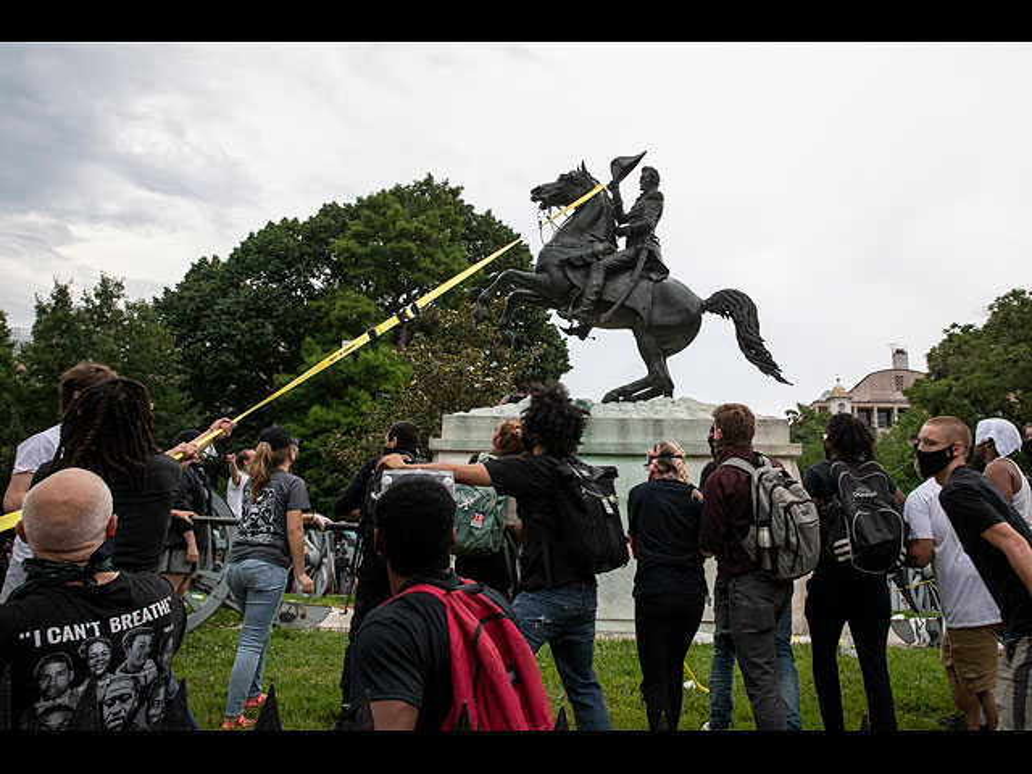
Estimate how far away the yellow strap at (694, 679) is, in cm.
657.0
